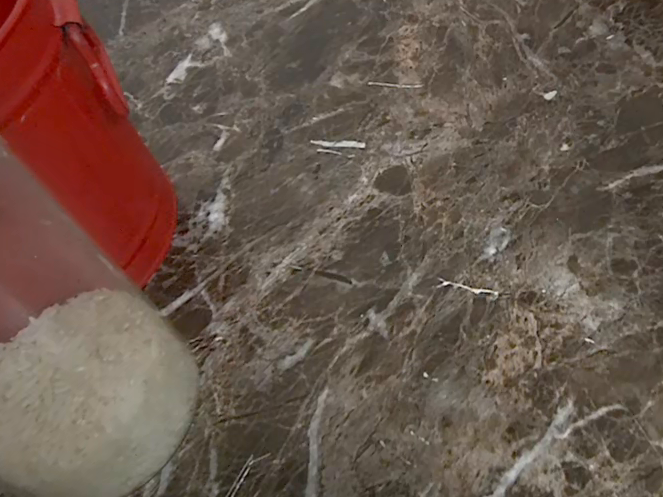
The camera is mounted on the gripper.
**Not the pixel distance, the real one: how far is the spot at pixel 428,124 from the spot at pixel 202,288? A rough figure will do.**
Close to 5 in.

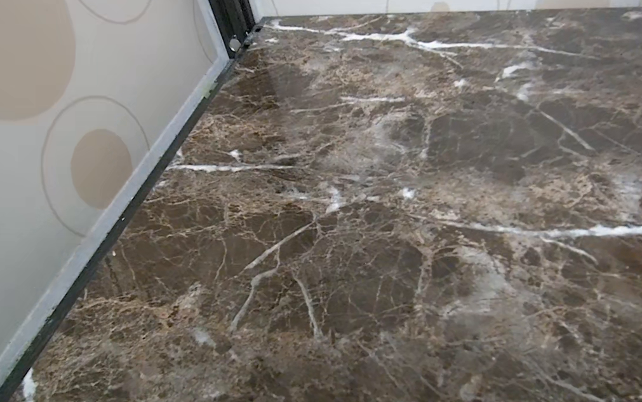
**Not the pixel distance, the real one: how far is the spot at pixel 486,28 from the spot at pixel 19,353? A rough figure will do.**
Close to 16 in.

